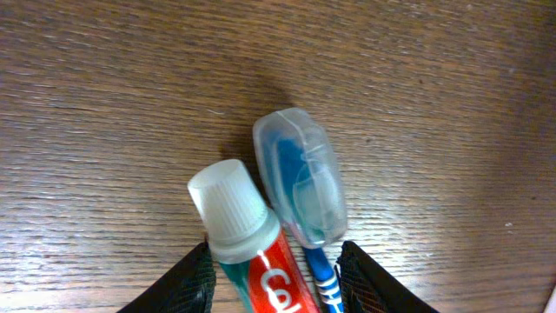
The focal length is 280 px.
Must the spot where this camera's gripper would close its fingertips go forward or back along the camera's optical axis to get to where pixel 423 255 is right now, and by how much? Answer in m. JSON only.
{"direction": "forward", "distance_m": 0.018}

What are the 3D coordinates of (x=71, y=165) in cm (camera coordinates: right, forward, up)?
(-6.2, 8.3, -0.3)

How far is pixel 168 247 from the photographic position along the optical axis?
0.313 feet

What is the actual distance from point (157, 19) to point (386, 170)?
8.6 centimetres

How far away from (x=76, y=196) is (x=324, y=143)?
78 millimetres

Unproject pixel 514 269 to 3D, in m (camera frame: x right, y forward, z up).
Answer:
(0.105, 0.124, -0.050)

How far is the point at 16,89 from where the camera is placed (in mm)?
76

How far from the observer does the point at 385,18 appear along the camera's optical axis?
0.086 m

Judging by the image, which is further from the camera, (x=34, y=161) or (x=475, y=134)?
(x=475, y=134)

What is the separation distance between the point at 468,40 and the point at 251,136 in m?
0.078

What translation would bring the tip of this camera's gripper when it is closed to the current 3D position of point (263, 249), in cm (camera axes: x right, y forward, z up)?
(-0.3, -1.3, 0.7)

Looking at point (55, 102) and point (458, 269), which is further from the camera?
point (458, 269)

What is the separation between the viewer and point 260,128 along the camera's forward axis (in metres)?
0.084

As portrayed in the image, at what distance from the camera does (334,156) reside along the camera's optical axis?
9.2 cm

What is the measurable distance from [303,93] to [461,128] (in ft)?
0.196

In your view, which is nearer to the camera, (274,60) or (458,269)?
(274,60)

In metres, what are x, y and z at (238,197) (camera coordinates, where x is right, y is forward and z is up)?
(-0.012, 0.081, -0.012)

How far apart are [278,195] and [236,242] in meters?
0.018

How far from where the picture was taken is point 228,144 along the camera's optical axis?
0.089 m

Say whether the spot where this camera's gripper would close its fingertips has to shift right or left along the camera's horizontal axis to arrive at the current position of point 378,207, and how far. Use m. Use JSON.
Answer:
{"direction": "right", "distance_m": 0.038}

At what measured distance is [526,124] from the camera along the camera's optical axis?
0.104m

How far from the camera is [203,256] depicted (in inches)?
3.34

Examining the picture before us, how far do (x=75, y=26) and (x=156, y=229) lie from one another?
6.3 centimetres

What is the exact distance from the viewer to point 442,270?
118mm

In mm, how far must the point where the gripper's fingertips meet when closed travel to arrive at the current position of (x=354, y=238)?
32
